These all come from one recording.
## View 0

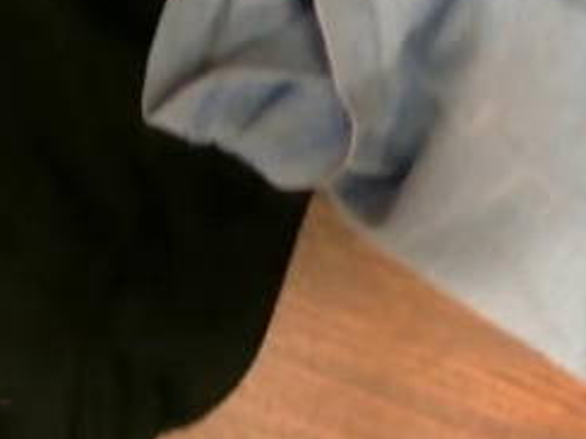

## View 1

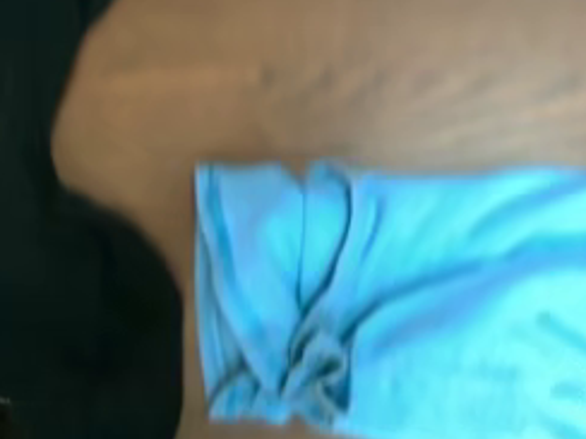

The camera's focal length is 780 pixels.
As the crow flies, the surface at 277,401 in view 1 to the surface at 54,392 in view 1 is 0.119 metres.
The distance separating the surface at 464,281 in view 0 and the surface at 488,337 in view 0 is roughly 0.021 metres.
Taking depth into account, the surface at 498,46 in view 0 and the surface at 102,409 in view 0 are 0.160 metres apart.
